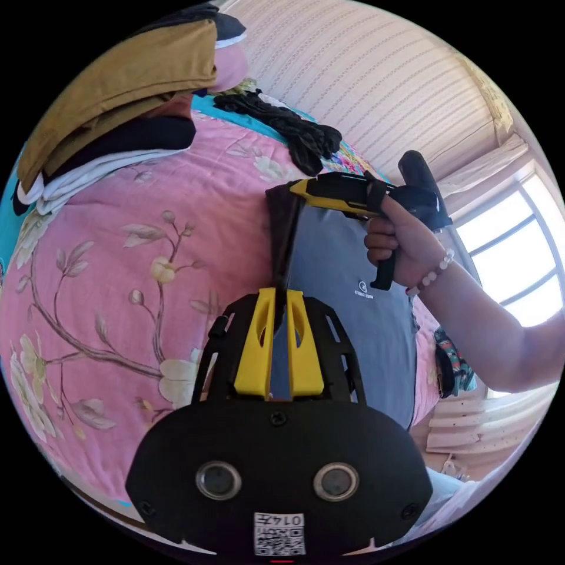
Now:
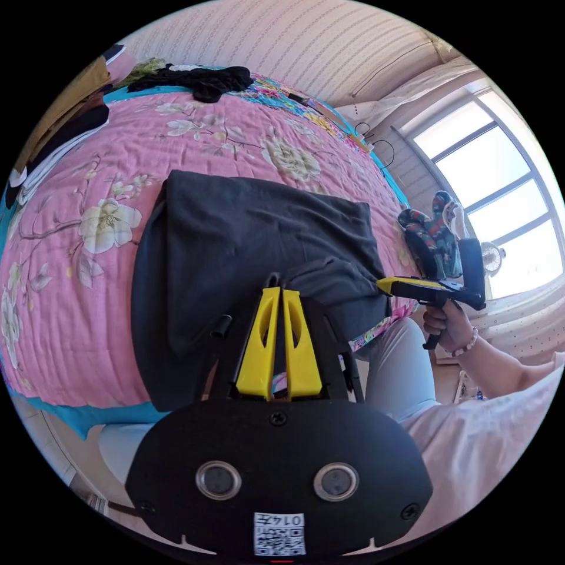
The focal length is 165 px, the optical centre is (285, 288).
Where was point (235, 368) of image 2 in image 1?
on the gripper
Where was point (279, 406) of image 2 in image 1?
on the gripper
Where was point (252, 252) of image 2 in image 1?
hidden
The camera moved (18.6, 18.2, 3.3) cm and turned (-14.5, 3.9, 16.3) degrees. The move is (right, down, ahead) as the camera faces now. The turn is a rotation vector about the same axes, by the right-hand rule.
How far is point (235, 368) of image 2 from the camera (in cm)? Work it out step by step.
Same point in image 1: it moves with the camera, so can't triangulate
Depth by eye ~ 6.6 cm
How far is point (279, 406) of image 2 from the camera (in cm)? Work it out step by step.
Same point in image 1: it moves with the camera, so can't triangulate
Depth by eye ~ 4.9 cm
